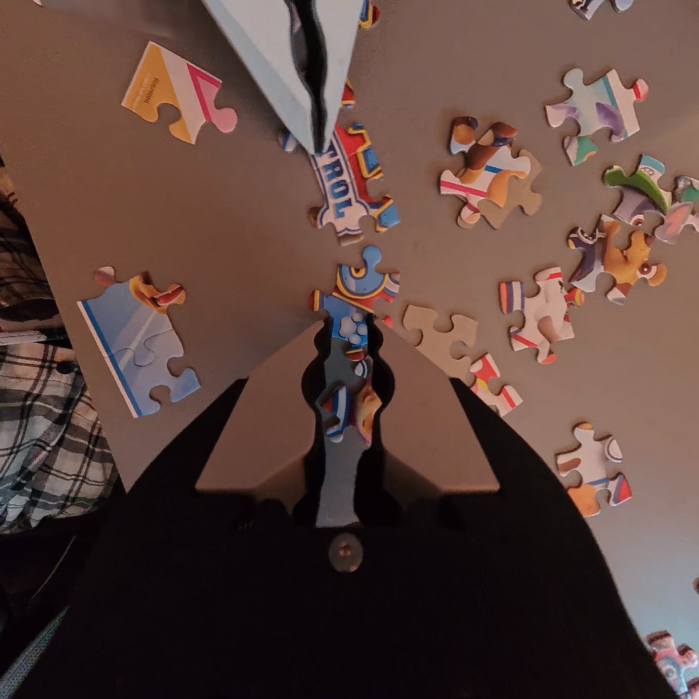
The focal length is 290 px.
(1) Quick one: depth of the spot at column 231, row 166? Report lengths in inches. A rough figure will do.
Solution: roughly 6 in
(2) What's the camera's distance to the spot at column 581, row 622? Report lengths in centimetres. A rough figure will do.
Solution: roughly 4 cm
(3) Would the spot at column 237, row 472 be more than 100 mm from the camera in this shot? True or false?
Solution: false
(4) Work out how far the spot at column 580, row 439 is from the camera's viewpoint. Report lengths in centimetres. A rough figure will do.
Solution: roughly 16 cm
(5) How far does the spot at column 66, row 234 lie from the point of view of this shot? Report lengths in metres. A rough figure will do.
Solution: roughly 0.15 m
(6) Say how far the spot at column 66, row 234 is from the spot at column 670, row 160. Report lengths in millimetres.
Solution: roughly 313 mm
